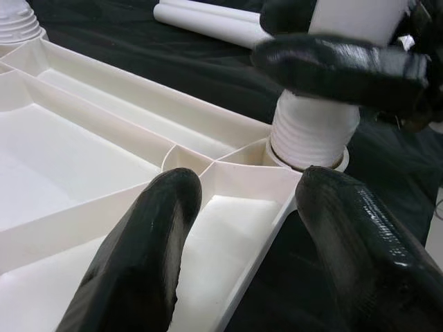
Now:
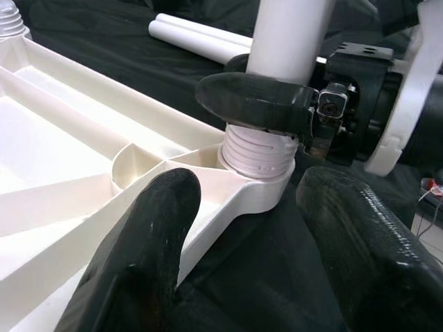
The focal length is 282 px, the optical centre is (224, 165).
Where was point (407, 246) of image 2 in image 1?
on the gripper
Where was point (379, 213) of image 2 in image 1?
on the gripper
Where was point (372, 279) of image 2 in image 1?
on the gripper
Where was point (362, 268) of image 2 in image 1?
on the gripper
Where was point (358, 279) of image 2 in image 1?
on the gripper
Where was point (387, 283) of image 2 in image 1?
on the gripper
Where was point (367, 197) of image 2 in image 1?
on the gripper
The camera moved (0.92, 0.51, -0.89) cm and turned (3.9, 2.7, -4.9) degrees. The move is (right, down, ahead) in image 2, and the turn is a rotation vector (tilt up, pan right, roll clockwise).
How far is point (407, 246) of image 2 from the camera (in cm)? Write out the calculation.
In image 1: it moves with the camera, so can't triangulate
Depth by eye ≈ 5.8 cm
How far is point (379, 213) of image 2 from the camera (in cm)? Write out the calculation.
In image 1: it moves with the camera, so can't triangulate
Depth by eye ≈ 6.6 cm
